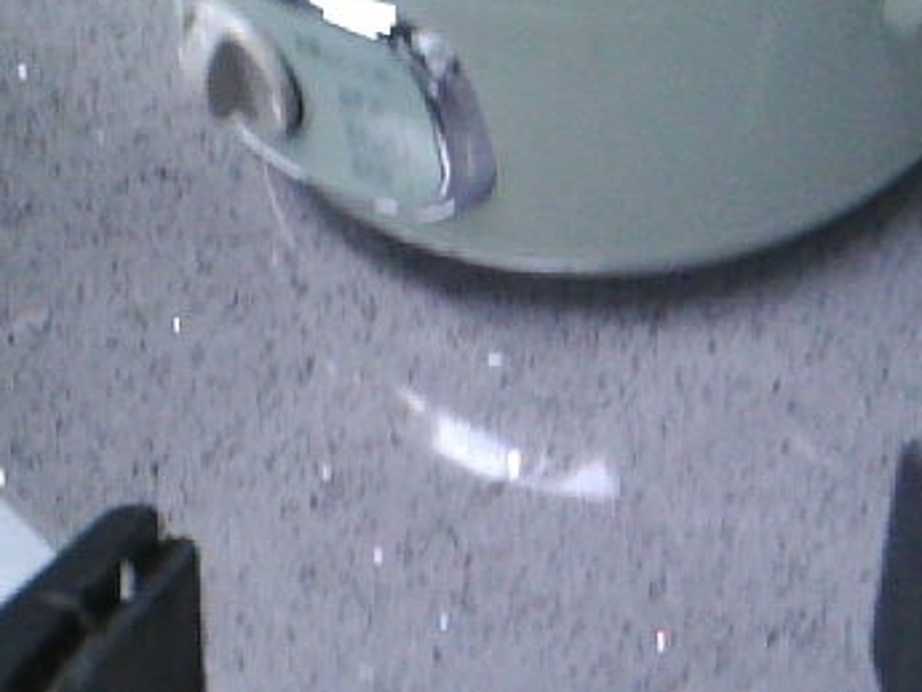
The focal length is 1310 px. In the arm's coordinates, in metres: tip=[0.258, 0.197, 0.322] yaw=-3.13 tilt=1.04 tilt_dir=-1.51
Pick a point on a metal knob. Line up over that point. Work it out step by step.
Metal knob: at (231, 54)
Spot straight below the gripper: below the image
Error right in the image ≈ -0.076 m
Error up in the image ≈ 0.180 m
Image right, in the arm's axes = (cos(yaw), sin(yaw)) = (cos(-3.13), sin(-3.13)) = (-1.000, -0.012)
Image up, in the arm's axes = (-sin(yaw), cos(yaw)) = (0.012, -1.000)
Move = error right × image right + error up × image up = -0.076 × (-1.000, -0.012) + 0.180 × (0.012, -1.000) = (0.078, -0.179) m
Goal = tip + move = (0.258, 0.197) + (0.078, -0.179) = (0.336, 0.018) m
Length of the move = √(0.078² + (-0.179)²) = 0.195 m
Lined up already (within 0.02 m)? 0.195 ≥ 0.02, so no
